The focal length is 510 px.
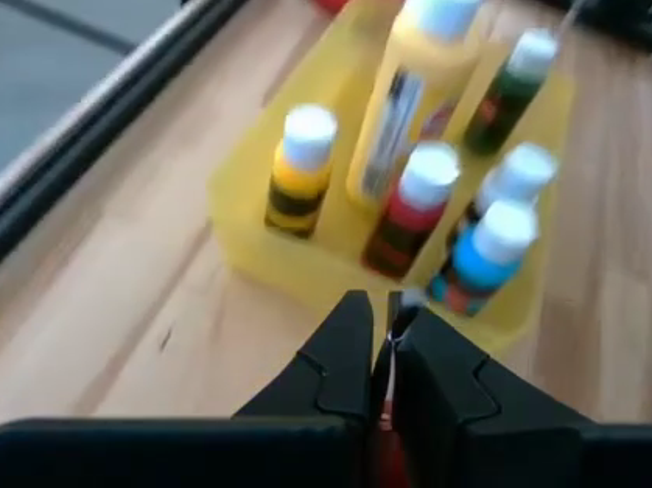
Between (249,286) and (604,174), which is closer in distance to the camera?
(249,286)

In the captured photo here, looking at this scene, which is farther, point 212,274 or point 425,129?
point 212,274

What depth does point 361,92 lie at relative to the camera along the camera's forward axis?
0.433m

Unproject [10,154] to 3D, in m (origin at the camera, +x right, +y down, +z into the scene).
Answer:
(-0.836, -0.237, 1.332)

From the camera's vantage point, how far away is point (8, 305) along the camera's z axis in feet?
0.930

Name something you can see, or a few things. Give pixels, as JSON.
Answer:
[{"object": "thin paintbrush", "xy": [380, 397]}]

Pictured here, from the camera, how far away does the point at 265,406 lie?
0.203 feet

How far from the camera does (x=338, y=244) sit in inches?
13.50

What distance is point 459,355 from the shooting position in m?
0.075

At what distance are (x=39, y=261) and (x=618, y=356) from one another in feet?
1.224

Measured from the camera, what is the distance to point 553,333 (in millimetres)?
335

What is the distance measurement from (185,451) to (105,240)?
0.309 m

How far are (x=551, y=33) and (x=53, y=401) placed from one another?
575 mm

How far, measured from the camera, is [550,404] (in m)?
0.061

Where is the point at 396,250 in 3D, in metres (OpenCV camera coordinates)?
(0.041, 0.004, 0.297)

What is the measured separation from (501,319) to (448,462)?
236mm

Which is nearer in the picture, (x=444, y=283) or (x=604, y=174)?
(x=444, y=283)

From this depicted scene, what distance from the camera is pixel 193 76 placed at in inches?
16.05
